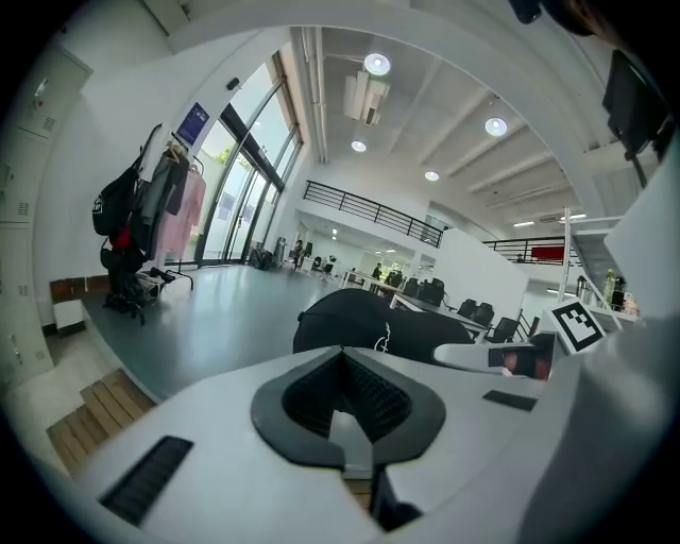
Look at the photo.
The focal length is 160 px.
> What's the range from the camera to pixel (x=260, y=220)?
441 cm
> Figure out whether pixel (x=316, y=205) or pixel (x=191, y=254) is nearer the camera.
pixel (x=191, y=254)
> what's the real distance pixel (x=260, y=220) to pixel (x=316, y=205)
266 cm
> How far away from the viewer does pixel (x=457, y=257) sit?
521 cm
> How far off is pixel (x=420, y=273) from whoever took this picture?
708 cm
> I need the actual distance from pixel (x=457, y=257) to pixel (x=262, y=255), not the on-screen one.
660 cm
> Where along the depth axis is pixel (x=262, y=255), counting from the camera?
433 cm
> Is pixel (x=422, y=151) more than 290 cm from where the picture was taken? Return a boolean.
true
